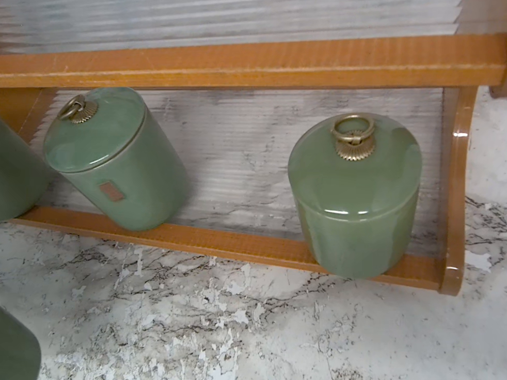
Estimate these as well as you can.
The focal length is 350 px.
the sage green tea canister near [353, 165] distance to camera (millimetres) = 187
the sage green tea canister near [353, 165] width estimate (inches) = 2.6
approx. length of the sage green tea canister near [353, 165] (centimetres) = 9.7
